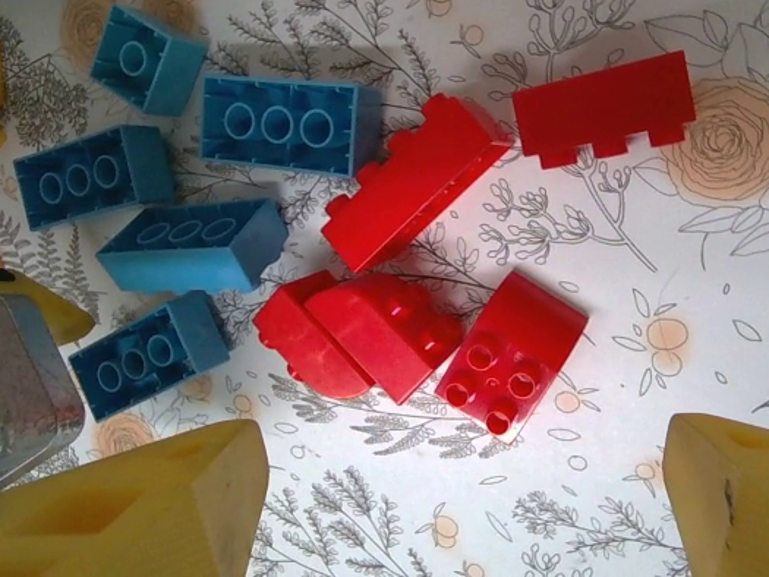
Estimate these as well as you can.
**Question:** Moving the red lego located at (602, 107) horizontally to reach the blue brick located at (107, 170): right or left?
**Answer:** Left

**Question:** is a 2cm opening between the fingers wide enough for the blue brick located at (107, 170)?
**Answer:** No

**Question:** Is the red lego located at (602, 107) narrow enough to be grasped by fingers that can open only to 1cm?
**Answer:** No

